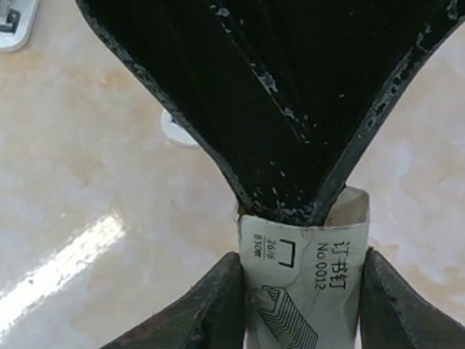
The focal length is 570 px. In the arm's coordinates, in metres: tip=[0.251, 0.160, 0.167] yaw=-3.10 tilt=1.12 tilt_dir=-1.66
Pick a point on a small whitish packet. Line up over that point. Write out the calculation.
Small whitish packet: at (304, 271)
Where the gripper would land: (303, 263)
Offset right in the picture: about -0.005 m
Offset up in the picture: about -0.004 m
Picture right, in the arm's axes = (cos(yaw), sin(yaw)) = (cos(-3.10), sin(-3.10)) = (-0.999, -0.042)
Picture up, in the arm's axes = (-sin(yaw), cos(yaw)) = (0.042, -0.999)
Move = offset right * picture right + offset up * picture up = -0.005 * (-0.999, -0.042) + (-0.004) * (0.042, -0.999) = (0.005, 0.004) m
Goal = tip + move = (0.251, 0.160) + (0.005, 0.004) = (0.256, 0.164) m
Length of the move = sqrt(0.005^2 + 0.004^2) = 0.006 m
Lined up to begin with (within 0.02 m)? 0.006 < 0.02, so yes
